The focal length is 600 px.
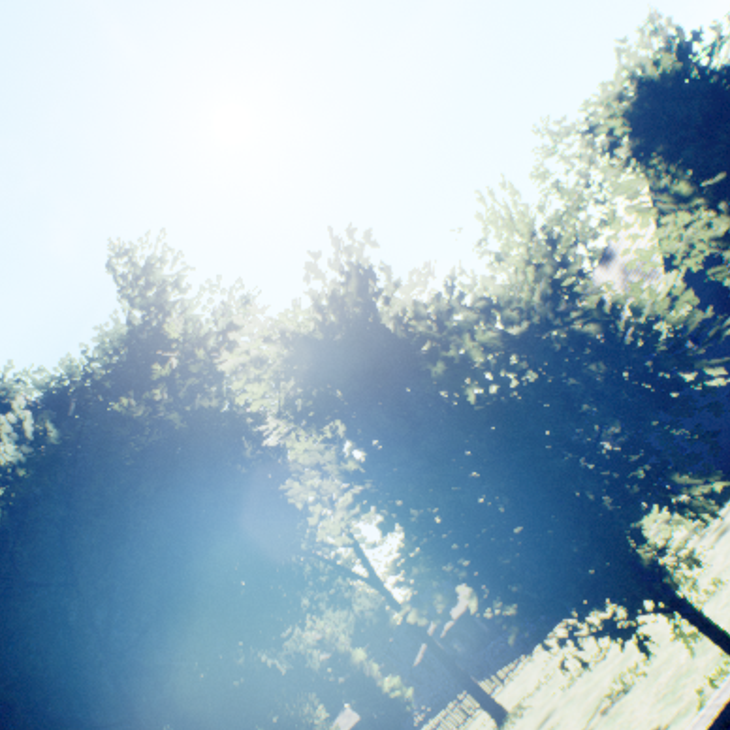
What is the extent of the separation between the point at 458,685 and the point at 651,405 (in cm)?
6302

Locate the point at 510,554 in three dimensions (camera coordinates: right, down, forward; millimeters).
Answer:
(1562, 2111, 6741)

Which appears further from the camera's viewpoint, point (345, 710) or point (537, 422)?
point (345, 710)

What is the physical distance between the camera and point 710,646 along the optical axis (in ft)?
40.3

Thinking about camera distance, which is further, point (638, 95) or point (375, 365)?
point (638, 95)

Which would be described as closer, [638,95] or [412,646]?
[638,95]

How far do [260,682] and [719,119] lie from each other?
66.0 metres

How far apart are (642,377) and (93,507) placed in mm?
18230

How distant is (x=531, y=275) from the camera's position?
662 centimetres

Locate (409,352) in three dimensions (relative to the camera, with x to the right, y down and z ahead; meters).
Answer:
(0.45, -0.10, 6.96)

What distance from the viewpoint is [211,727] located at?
3246 centimetres

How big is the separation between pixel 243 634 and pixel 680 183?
2709 centimetres

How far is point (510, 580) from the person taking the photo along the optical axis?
6505 millimetres

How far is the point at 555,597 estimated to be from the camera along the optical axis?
6.28m

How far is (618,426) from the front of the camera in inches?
247

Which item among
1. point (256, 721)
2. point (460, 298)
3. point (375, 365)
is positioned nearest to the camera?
point (375, 365)

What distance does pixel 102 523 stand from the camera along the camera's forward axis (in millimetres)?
19994

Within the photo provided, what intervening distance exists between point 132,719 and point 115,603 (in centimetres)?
393

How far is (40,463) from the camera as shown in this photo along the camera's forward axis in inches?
753

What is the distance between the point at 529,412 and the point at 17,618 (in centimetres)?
1921

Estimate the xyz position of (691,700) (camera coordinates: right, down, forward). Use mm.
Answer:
(5520, 5818, 10698)

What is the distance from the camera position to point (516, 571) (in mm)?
6743

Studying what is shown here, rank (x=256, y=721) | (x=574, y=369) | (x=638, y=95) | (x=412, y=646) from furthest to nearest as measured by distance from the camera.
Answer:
(x=412, y=646) > (x=256, y=721) > (x=638, y=95) > (x=574, y=369)
